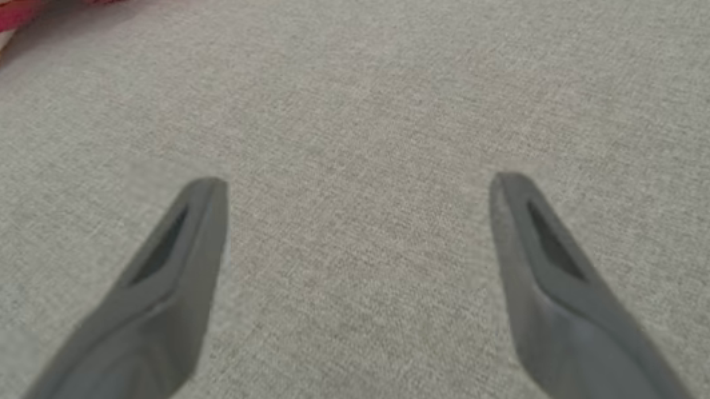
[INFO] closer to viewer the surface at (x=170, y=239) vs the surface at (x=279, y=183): surface at (x=170, y=239)
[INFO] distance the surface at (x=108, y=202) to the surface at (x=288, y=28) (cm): 11.6
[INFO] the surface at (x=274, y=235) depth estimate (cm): 19.9
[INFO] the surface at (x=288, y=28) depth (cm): 29.9
